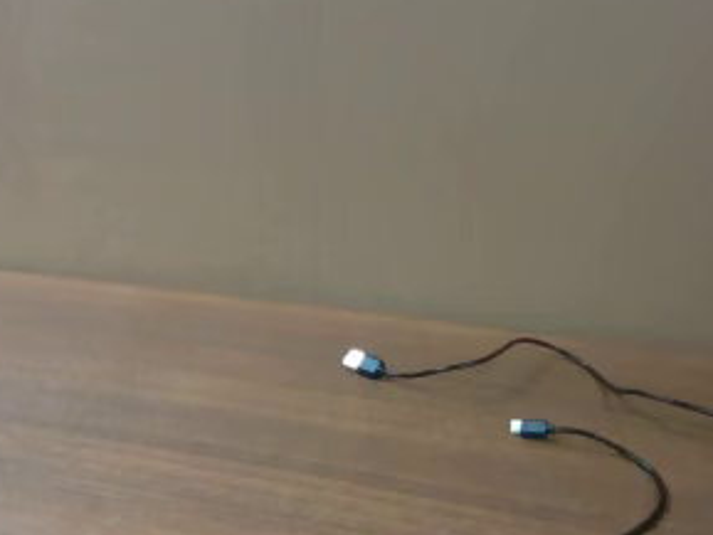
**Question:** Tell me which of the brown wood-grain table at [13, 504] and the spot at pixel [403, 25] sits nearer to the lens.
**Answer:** the brown wood-grain table at [13, 504]

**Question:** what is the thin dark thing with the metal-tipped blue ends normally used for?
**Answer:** it's normally used for charging devices or transferring data.

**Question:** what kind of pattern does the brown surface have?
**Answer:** woodgrain

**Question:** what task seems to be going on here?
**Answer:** it's not clear, but the gripper may be about to handle the cable.

